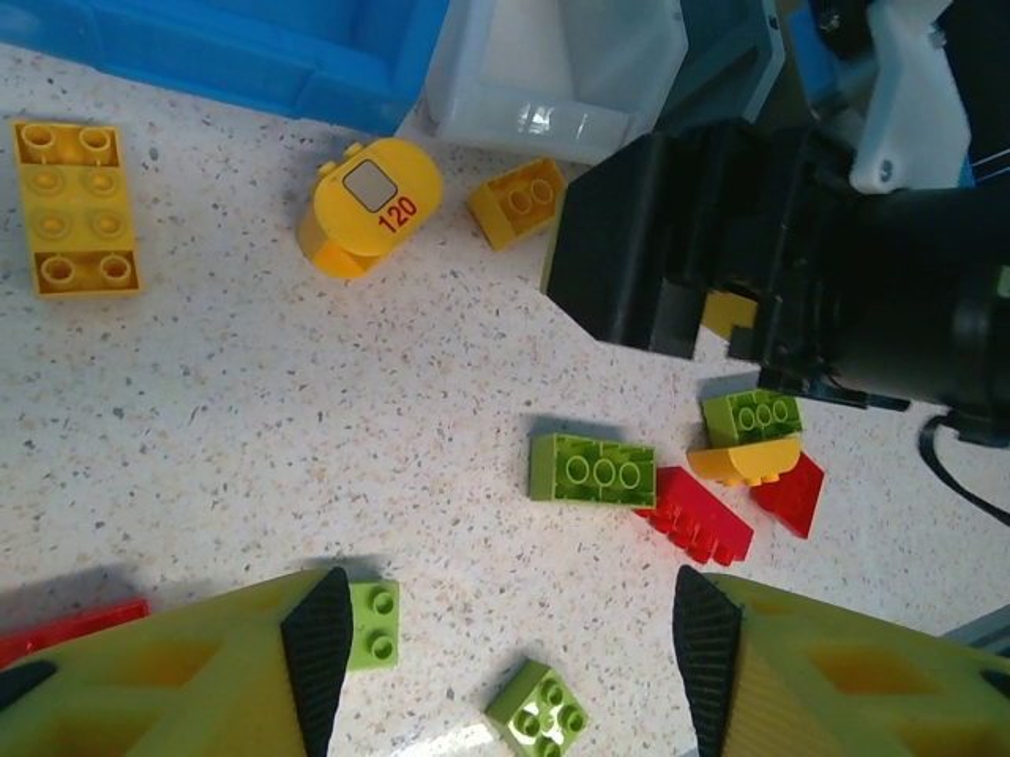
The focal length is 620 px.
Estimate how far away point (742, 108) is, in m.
0.287
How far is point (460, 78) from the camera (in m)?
0.269
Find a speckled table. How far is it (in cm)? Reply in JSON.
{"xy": [316, 395], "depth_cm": 26.0}
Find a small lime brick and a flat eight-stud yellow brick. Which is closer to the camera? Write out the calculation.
Small lime brick: pixel (374, 622), depth: about 23.5 cm
Flat eight-stud yellow brick: pixel (73, 208), depth: about 21.1 cm
Compare the depths: 21.1 < 23.5
Closer to the camera: flat eight-stud yellow brick
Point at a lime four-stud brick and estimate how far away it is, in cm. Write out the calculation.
Position in the image: (592, 469)
Opposite edges: (590, 501), (595, 439)
Span in the image = sqrt((595 - 590)^2 + (501 - 439)^2) = 62 px
Real span: about 3.1 cm
Distance = focal length * real span / span in the image = 620 * 3.1 / 62 = 31.0 cm
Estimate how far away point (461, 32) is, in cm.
25.9
